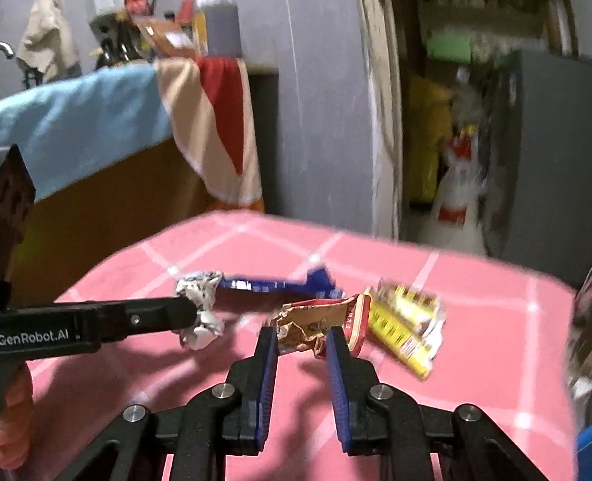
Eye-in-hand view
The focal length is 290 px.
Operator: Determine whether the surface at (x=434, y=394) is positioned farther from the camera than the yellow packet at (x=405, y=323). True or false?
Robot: False
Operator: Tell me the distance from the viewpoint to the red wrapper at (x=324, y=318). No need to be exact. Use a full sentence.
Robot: In this image, the depth of the red wrapper at (x=324, y=318) is roughly 13 cm.
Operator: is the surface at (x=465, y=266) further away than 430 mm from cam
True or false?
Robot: False
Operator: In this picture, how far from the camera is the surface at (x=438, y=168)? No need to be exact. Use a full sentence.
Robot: Seen from the camera, the surface at (x=438, y=168) lies at a depth of 136 cm.
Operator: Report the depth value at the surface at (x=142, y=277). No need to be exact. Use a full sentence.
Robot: The surface at (x=142, y=277) has a depth from the camera of 27 cm.
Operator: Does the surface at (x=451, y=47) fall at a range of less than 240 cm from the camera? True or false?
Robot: True
